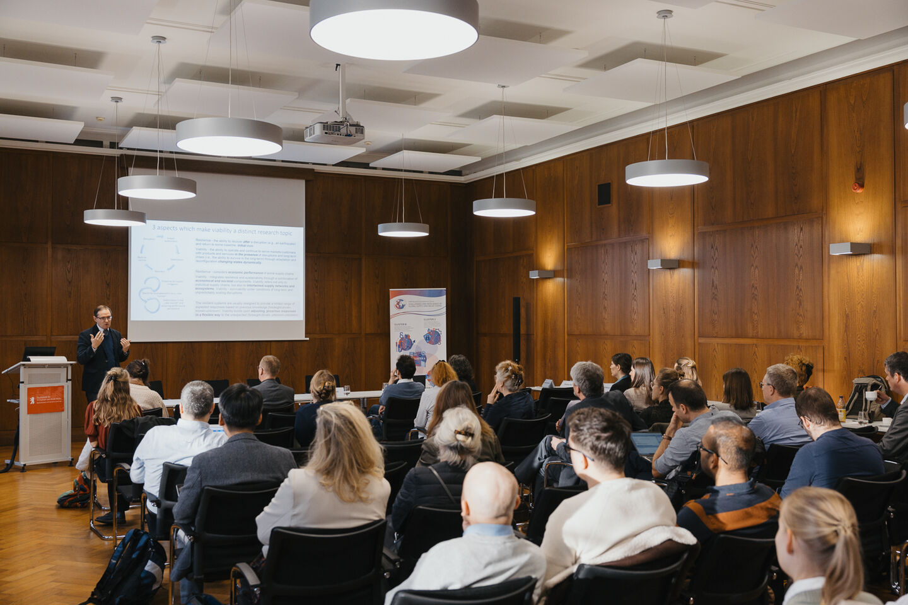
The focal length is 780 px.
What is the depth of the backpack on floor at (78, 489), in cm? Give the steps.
Endpoints: (79, 473), (79, 508)
Physical size: about 30.8 cm
Size in the image = 508 - 473 = 35 px
Distance from the camera = focal length * physical size / size in the image = 780 * 30.8 / 35 = 686.4 cm
